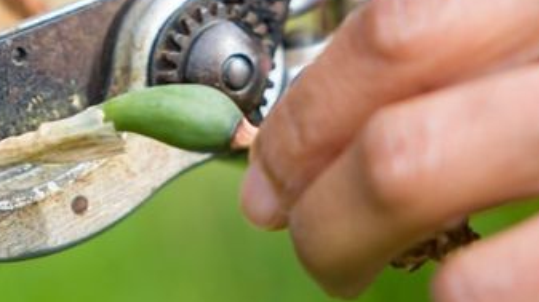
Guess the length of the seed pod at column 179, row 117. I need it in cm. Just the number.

2.3

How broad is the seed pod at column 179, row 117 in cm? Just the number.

0.9

